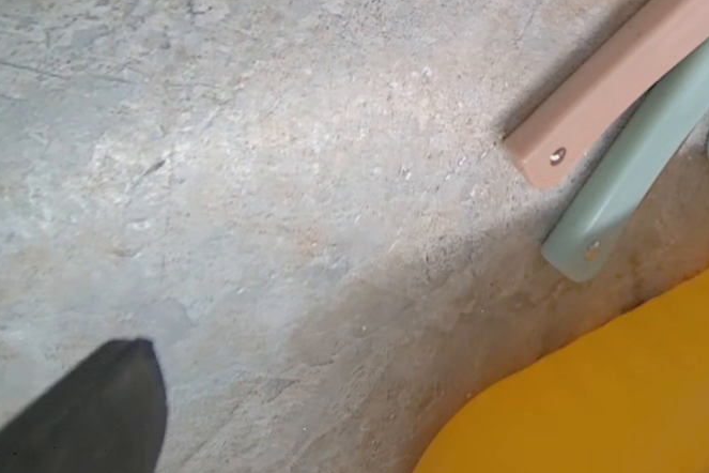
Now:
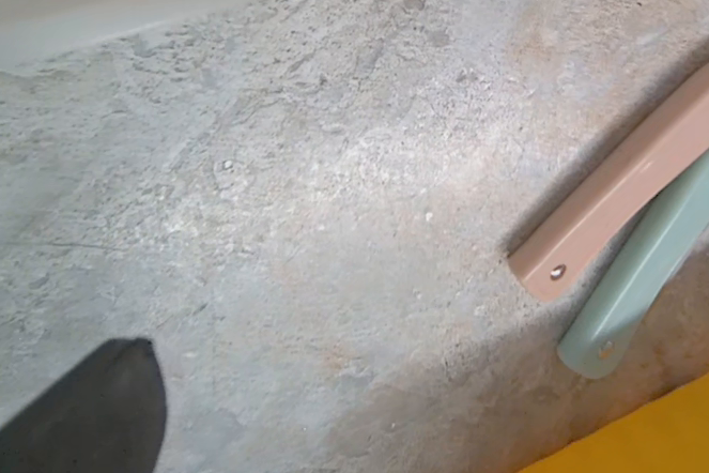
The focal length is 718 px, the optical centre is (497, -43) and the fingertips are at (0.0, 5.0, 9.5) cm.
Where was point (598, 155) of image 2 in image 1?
[603, 32]
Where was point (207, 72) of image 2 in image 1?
out of view
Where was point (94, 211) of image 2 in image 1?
[31, 19]
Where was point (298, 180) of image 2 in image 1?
[288, 14]
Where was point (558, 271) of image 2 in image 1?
[558, 155]
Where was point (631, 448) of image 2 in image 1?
[599, 369]
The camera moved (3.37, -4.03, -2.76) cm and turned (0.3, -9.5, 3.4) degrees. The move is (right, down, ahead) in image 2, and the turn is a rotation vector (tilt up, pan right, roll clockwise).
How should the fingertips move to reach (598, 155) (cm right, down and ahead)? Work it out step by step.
In image 1: (603, 32)
Lens distortion: small
With the camera's turn undone = (603, 32) rotated by (-0.3, 9.5, -3.4) degrees = (734, 29)
Parallax in x = 734 - 598 = 136 px
Pixels from centre = 734 - 497 = 237 px
Depth = (focal length · move right - pixels from centre · move ahead) / parallax = (718 · 3.37 - 237 · (-2.76)) / 136 = (2419.66 - (-654.12)) / 136 = 3073.78 / 136 = 22.6 cm
Right of the camera ≈ 3.2 cm
Down from the camera ≈ 5.8 cm
Offset = (right, down, depth) - fingertips = (3.2, 5.8, 22.6) - (0.0, 5.0, 9.5) = (3.2, 0.8, 13.1) cm
Between the fingers? no
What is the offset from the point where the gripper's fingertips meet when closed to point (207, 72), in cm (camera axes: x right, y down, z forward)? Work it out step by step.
In image 1: out of view, so can't triangulate
Depth by eye ≈ 17.1 cm
Right of the camera ≈ -6.9 cm
Down from the camera ≈ 2.5 cm
Offset = (right, down, depth) - fingertips = (-6.9, 2.5, 17.1) - (0.0, 5.0, 9.5) = (-6.9, -2.5, 7.6) cm
Between the fingers? no
